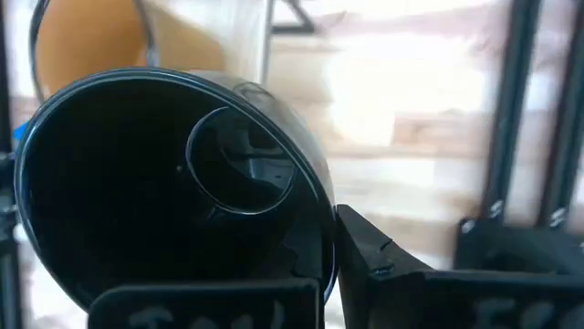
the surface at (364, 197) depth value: 38 cm.
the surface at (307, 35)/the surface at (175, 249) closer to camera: The surface at (175, 249).
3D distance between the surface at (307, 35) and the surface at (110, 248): 35 cm.
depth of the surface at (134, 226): 14 cm.
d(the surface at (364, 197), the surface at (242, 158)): 26 cm.
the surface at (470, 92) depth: 33 cm.
